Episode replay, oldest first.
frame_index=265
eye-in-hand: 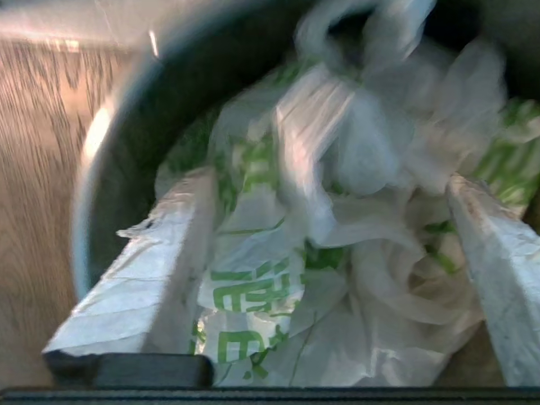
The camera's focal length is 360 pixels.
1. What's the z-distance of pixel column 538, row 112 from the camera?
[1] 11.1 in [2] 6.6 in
2
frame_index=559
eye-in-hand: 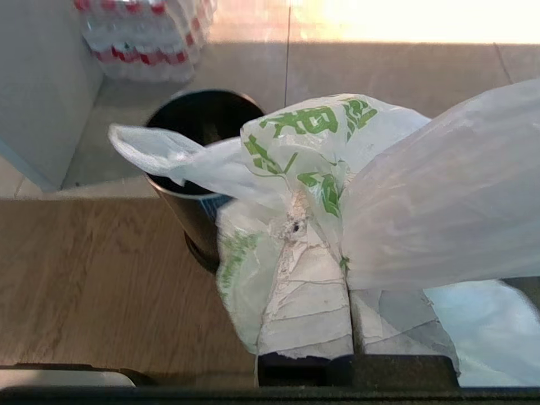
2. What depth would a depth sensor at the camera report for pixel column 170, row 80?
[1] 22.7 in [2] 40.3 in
2
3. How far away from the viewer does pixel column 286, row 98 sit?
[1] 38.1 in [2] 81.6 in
1
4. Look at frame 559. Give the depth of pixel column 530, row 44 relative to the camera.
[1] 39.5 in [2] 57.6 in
1
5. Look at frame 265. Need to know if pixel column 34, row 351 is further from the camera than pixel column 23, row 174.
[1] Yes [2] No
1
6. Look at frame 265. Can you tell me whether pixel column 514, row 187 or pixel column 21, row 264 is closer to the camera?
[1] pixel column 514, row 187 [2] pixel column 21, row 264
1
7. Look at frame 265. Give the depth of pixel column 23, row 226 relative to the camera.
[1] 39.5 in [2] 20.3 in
2
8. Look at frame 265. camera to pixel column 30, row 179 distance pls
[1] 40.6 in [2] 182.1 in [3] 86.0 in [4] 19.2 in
4
